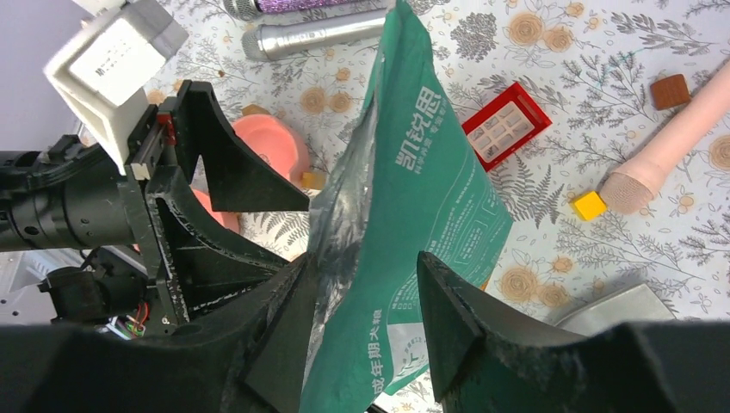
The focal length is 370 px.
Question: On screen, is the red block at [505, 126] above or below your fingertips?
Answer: above

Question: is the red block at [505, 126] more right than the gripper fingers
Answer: yep

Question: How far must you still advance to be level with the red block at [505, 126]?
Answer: 11.5 inches

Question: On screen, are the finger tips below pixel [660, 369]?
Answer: nope

